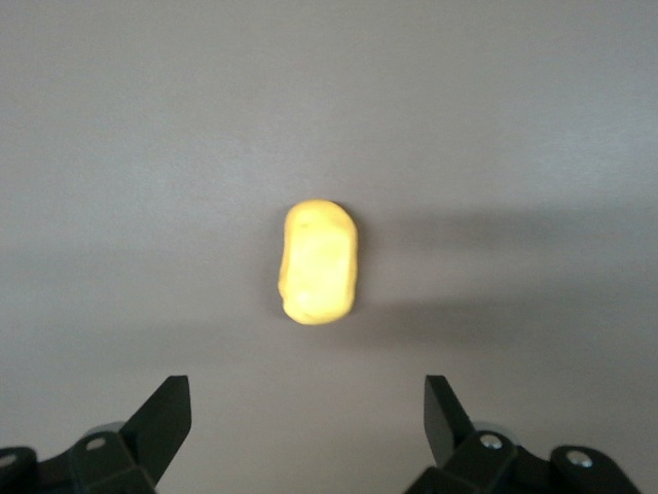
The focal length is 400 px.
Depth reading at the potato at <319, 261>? About 276 millimeters.
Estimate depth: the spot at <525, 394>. About 321 millimeters.
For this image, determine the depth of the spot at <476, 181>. About 308 millimeters.
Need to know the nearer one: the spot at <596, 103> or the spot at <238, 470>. The spot at <596, 103>.
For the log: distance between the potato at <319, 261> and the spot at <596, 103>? About 238 millimeters.
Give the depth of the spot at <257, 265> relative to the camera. About 329 millimeters.
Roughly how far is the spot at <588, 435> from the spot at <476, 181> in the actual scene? About 225 millimeters.
